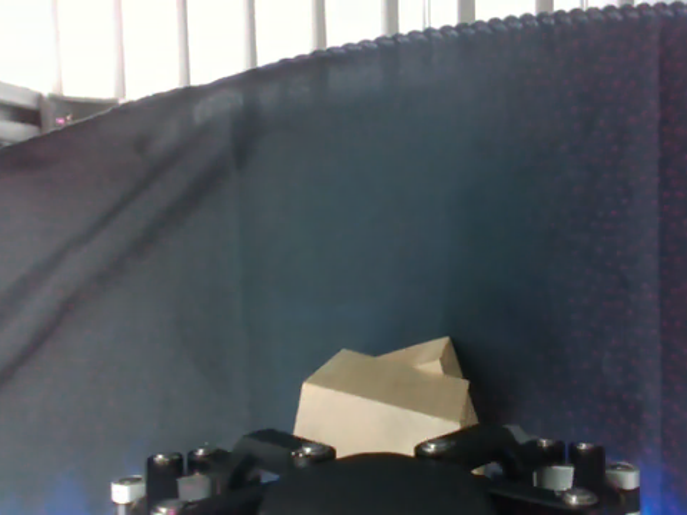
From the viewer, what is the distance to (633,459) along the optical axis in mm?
319

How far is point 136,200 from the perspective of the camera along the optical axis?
1.243 feet

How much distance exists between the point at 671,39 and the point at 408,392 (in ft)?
0.698

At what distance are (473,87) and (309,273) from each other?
5.17 inches

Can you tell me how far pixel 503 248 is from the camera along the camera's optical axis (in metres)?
0.329

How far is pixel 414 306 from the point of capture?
34.3 cm

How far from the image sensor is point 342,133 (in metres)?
0.347

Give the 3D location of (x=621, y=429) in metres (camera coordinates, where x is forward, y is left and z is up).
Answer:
(0.319, -0.140, -0.087)

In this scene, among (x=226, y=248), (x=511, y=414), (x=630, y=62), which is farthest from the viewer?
(x=226, y=248)

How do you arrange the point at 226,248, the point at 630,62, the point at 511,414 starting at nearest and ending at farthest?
the point at 630,62, the point at 511,414, the point at 226,248

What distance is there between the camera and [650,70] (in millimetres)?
306

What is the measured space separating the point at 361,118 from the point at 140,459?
234 mm

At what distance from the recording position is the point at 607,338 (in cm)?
31.8

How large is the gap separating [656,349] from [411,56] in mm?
194

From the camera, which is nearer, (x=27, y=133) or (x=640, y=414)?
(x=640, y=414)

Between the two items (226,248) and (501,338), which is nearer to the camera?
(501,338)

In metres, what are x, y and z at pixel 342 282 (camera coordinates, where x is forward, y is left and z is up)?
(0.352, 0.000, -0.014)

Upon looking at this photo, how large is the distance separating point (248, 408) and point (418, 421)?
0.163 meters

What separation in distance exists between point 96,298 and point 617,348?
29.0cm

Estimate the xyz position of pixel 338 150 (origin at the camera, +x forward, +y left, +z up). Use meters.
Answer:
(0.348, 0.003, 0.057)

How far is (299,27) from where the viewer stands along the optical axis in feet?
1.149

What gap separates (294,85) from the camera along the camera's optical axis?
1.155 feet

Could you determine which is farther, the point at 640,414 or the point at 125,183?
the point at 125,183
